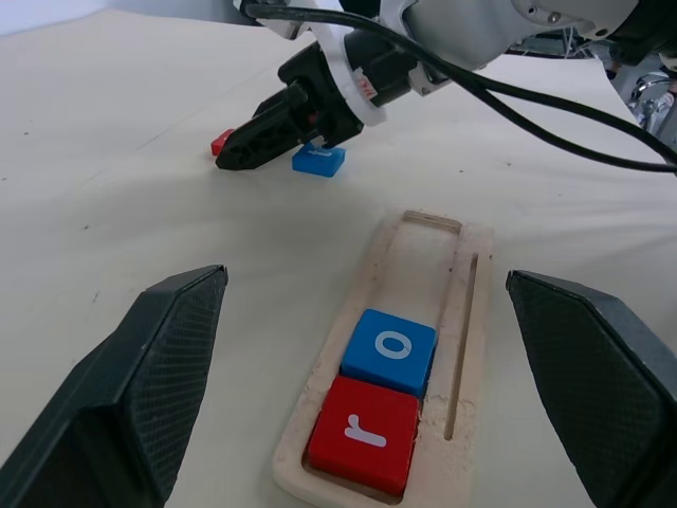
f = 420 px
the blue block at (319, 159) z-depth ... 27.3 cm
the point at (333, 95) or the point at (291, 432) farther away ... The point at (333, 95)
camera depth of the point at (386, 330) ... 15.5 cm
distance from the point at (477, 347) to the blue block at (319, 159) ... 16.4 cm
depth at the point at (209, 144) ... 31.1 cm
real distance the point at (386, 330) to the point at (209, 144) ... 22.2 cm
